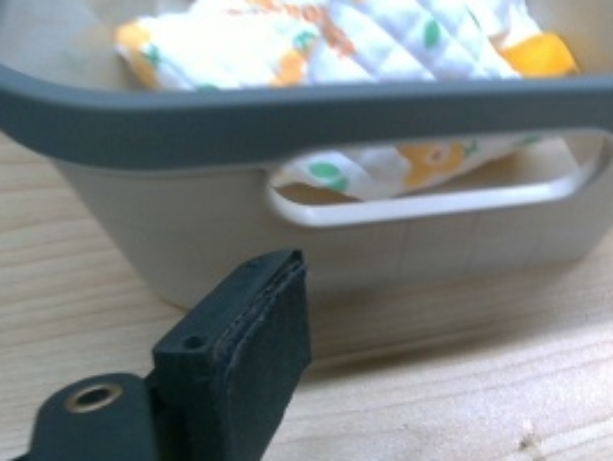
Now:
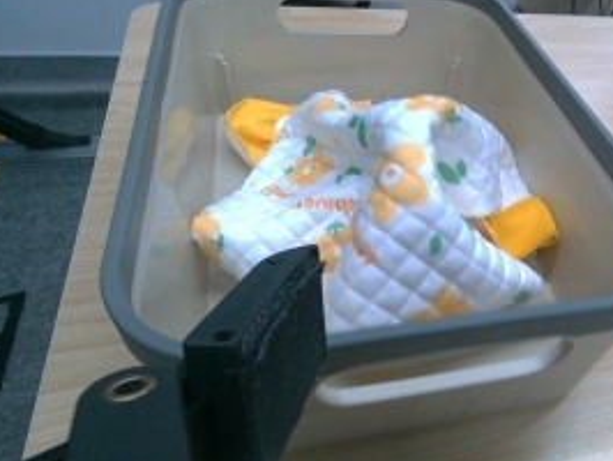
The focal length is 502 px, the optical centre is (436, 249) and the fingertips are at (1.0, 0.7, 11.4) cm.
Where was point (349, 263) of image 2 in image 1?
[317, 59]
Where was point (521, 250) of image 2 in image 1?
[536, 78]
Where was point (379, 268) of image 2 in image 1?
[357, 62]
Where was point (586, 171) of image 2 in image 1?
out of view
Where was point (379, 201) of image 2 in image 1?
out of view
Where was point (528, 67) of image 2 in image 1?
out of view
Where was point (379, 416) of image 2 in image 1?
[359, 256]
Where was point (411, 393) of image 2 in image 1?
[402, 214]
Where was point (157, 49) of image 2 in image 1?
out of view
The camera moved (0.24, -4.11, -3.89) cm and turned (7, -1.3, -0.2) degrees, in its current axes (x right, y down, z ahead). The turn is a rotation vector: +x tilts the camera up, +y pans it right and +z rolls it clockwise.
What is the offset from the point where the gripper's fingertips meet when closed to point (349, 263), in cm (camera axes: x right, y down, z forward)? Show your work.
Match in image 1: (317, 59)
Lens distortion: small
Without the rotation = (317, 59) rotated by (-7, 1.3, 0.2) degrees = (334, 127)
Shift in y = 127 − 263 = -136 px
Pixels from centre = 127 − 249 = -122 px
Depth = (focal length × move down − pixels from centre × move ahead) / shift = (502 × (-4.11) − (-122) × (-3.89)) / (-136) = (-2063.22 − 474.58) / (-136) = -2537.8 / (-136) = 18.7 cm
Right of the camera = (x − centre x) × depth / focal length = (349 − 436) × 18.7 / 502 = -3.2 cm
Down from the camera = (y − centre y) × depth / focal length = (263 − 249) × 18.7 / 502 = 0.5 cm
From the fingertips = (right, down, depth) − fingertips = (-3.2, 0.5, 18.7) − (1.0, 0.7, 11.4) = (-4.2, -0.2, 7.3) cm
Between the fingers? no
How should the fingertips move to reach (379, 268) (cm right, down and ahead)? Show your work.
Match in image 1: (357, 62)
Lens distortion: small
Without the rotation = (357, 62) rotated by (-7, 1.3, 0.2) degrees = (372, 129)
Shift in y = 129 − 268 = -139 px
Pixels from centre = 129 − 249 = -120 px
Depth = (focal length × move down − pixels from centre × move ahead) / shift = (502 × (-4.11) − (-120) × (-3.89)) / (-139) = (-2063.22 − 466.8) / (-139) = -2530.02 / (-139) = 18.2 cm
Right of the camera = (x − centre x) × depth / focal length = (379 − 436) × 18.2 / 502 = -2.1 cm
Down from the camera = (y − centre y) × depth / focal length = (268 − 249) × 18.2 / 502 = 0.7 cm
From the fingertips = (right, down, depth) − fingertips = (-2.1, 0.7, 18.2) − (1.0, 0.7, 11.4) = (-3.1, 0.0, 6.8) cm
Between the fingers? no
